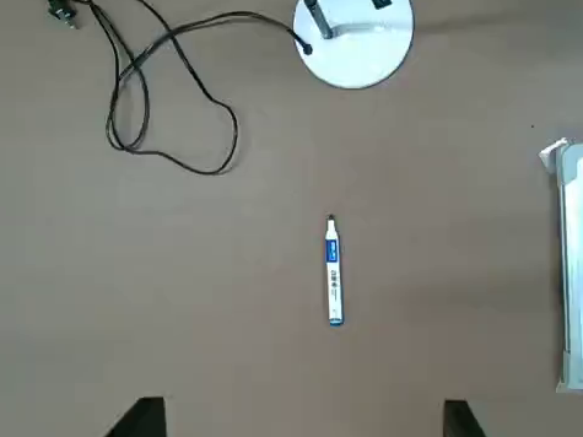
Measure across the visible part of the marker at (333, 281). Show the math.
Real size ≈ 13.6 cm
Edge pixels: (330, 215), (336, 325)
Size in the image = √((336 - 330)² + (325 - 215)²) = 110 px
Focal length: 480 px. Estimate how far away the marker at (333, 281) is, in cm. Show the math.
Distance from the camera = focal length × real size / size in the image = 480 × 13.6 / 110 = 59.3 cm
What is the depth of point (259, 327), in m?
0.60
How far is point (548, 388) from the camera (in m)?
0.59
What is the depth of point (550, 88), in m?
0.56
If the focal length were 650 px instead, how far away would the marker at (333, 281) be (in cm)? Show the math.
Distance from the camera = focal length × real size / size in the image = 650 × 13.6 / 110 = 80.4 cm
